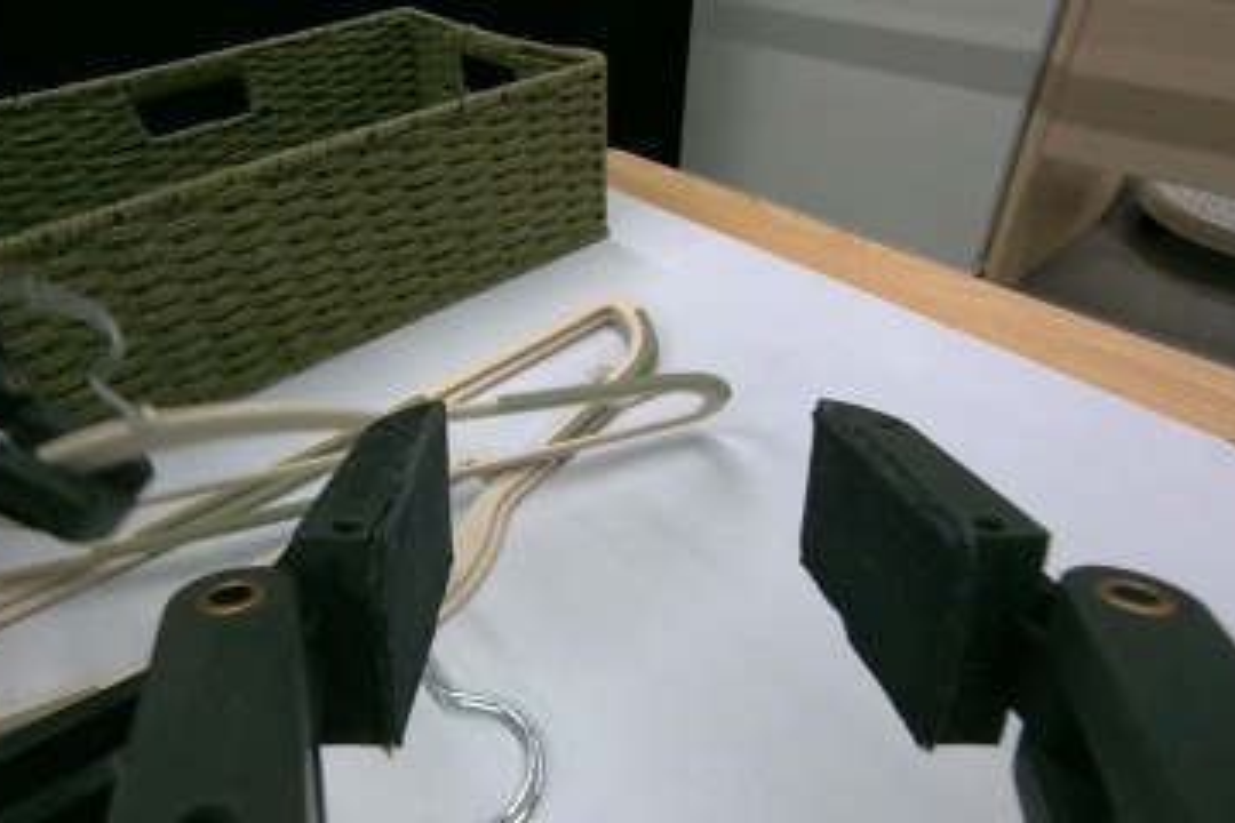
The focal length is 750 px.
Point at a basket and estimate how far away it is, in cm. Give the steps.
Location: (289, 186)
Endpoints: (21, 270), (606, 137)
Apparent size = √((606 - 21)² + (270 - 137)²) = 600 px
Actual size ≈ 32.9 cm
Distance = focal length · actual size / apparent size = 750 · 32.9 / 600 = 41.1 cm
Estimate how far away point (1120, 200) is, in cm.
174.2
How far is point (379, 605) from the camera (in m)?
0.072
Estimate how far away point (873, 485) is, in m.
0.085
